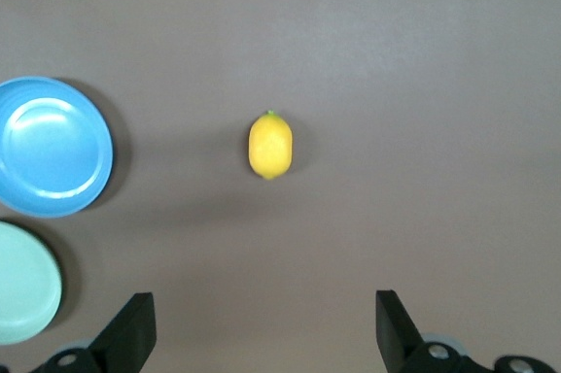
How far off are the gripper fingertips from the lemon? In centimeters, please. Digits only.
34.0

